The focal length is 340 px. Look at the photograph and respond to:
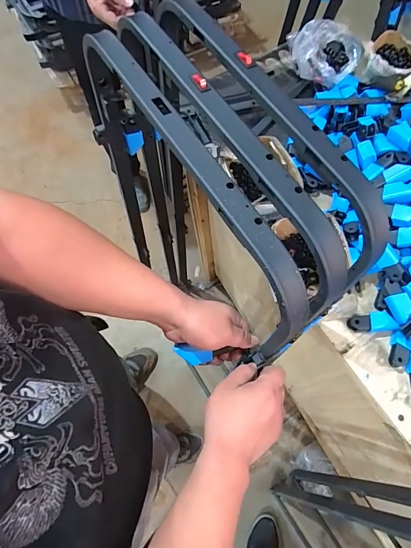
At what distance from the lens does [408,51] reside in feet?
2.577

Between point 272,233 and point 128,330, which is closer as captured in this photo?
point 272,233

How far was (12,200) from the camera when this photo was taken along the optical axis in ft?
1.194

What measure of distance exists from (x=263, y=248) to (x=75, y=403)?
0.697ft

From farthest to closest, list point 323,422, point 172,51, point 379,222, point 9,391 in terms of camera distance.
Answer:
point 323,422
point 172,51
point 379,222
point 9,391

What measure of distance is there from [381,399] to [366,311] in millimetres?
157

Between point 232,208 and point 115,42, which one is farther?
point 115,42

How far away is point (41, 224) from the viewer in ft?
1.225

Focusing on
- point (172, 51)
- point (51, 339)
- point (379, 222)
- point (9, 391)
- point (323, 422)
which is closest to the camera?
point (9, 391)

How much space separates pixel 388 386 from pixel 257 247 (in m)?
0.431

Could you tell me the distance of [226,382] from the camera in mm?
411

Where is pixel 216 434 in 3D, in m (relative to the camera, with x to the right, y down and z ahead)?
(0.014, 0.173, 0.370)

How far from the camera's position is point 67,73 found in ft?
5.427

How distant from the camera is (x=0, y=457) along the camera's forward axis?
24.0cm

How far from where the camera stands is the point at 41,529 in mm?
239

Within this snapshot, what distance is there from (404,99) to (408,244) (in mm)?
371

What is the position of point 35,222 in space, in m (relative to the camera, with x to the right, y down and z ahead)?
(-0.170, -0.052, 0.370)

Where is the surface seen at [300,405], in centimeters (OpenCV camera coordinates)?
(33.4, 45.6, 115.1)

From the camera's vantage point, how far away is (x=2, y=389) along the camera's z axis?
264 millimetres

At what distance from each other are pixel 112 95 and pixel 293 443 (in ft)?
3.937

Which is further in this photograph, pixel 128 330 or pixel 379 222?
pixel 128 330

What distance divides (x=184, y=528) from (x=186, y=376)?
1034mm

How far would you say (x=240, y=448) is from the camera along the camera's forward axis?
36.2 centimetres
